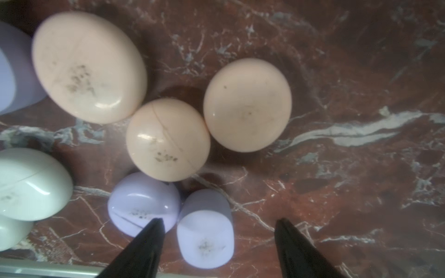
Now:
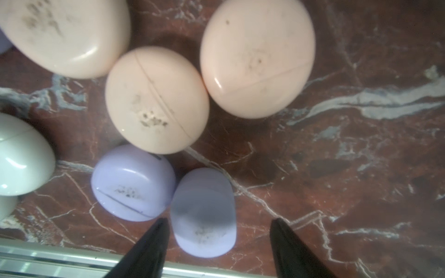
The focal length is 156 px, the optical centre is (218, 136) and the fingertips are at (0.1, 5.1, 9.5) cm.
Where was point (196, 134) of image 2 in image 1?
[200, 165]
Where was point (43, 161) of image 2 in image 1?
[63, 188]
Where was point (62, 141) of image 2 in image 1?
[80, 170]
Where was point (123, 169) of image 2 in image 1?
[137, 194]
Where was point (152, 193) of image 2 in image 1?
[161, 214]
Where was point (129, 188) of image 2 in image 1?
[142, 211]
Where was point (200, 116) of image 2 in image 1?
[203, 152]
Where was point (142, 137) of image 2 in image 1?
[156, 169]
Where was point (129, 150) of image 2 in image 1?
[142, 178]
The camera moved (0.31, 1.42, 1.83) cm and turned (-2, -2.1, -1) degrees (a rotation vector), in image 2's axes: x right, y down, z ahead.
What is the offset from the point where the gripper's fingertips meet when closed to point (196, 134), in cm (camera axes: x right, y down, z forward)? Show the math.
In image 1: (200, 165)
Lens distortion: small, but non-square pixels can throw off triangulation
Estimated depth ≈ 7.9 cm
Right of the camera = (x − centre x) × depth ÷ focal length = (196 − 218) × 7.9 ÷ 156 = -1.1 cm
Down from the camera = (y − centre y) × depth ÷ focal length = (134 − 136) × 7.9 ÷ 156 = -0.1 cm
From the fingertips = (right, down, depth) − fingertips = (-1.1, -0.1, 7.9) − (0.1, 5.1, 9.5) = (-1.2, -5.2, -1.6) cm
Would closing now pinch that exact spot? no
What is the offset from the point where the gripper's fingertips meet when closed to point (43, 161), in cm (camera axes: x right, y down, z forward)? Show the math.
In image 1: (63, 188)
Lens distortion: small
Without the rotation = (63, 188) rotated by (2, 2.1, 1) degrees = (75, 178)
Shift in x = 75 − 43 = 32 px
Pixels from centre = 75 − 218 = -143 px
Depth = (focal length × move right − pixels from centre × move ahead) ÷ shift = (156 × 0.31 − (-143) × 1.83) ÷ 32 = (48.36 − (-261.69)) ÷ 32 = 310.05 ÷ 32 = 9.7 cm
Right of the camera = (x − centre x) × depth ÷ focal length = (43 − 218) × 9.7 ÷ 156 = -10.9 cm
Down from the camera = (y − centre y) × depth ÷ focal length = (161 − 136) × 9.7 ÷ 156 = 1.6 cm
From the fingertips = (right, down, depth) − fingertips = (-10.9, 1.6, 9.7) − (0.1, 5.1, 9.5) = (-11.0, -3.5, 0.2) cm
Would closing now pinch that exact spot? no
